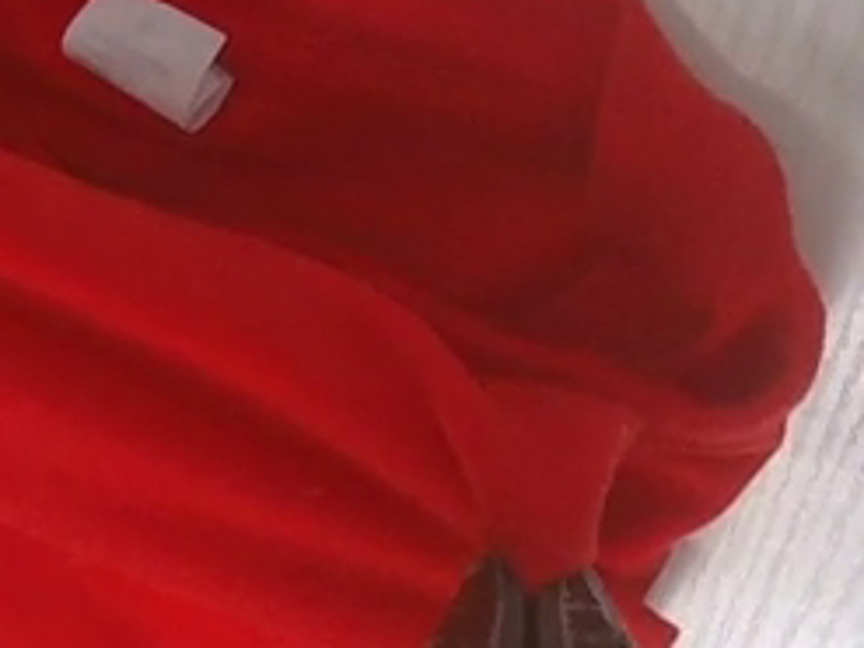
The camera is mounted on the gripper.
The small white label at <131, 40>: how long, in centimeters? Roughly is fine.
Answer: About 3 cm
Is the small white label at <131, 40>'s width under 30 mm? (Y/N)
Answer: Y
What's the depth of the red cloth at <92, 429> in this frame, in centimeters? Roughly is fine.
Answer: About 20 cm
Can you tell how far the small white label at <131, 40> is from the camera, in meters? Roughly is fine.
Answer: About 0.21 m
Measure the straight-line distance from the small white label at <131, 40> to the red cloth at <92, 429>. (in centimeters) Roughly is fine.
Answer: About 6 cm
